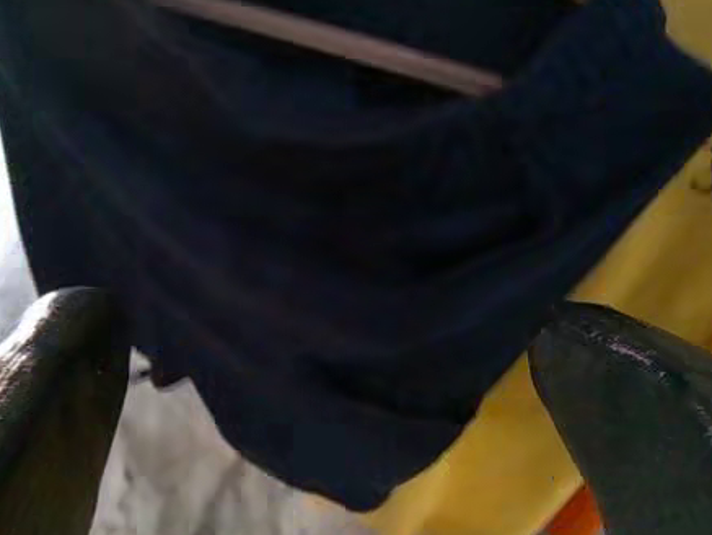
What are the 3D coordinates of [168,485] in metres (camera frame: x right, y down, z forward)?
(-0.244, 0.286, 0.852)

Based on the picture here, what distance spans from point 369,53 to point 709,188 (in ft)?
0.585

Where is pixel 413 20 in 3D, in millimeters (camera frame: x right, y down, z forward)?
(20, -85, 237)

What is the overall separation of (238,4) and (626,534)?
227 millimetres

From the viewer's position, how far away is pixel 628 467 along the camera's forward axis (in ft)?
0.270

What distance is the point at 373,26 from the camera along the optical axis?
243mm

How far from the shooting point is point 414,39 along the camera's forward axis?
239 mm

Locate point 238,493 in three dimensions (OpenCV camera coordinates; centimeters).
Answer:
(-15.2, 29.6, 85.5)

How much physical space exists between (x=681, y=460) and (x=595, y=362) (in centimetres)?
1.9

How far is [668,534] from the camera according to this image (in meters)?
0.075

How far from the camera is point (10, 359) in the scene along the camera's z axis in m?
0.071

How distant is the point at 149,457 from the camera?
2.869 feet

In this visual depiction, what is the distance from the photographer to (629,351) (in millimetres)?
85

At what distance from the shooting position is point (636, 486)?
81 mm

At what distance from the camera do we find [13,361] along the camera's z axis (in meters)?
0.071
